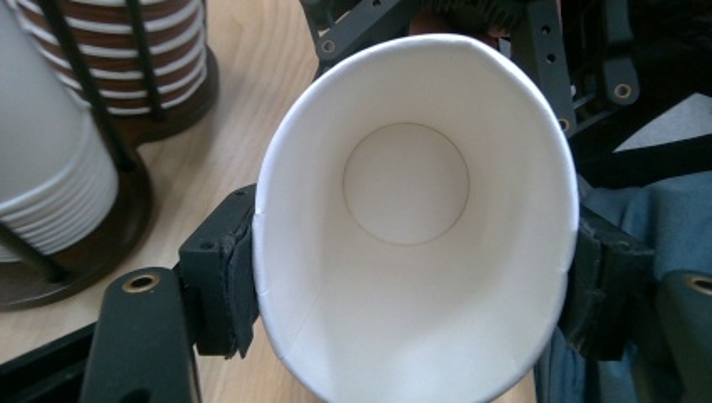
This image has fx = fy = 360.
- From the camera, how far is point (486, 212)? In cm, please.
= 10.2
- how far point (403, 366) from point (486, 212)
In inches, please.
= 1.9
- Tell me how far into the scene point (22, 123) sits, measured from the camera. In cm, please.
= 12.4
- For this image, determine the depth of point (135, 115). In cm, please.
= 21.1
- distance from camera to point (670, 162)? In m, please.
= 0.298
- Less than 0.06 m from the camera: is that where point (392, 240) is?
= No.
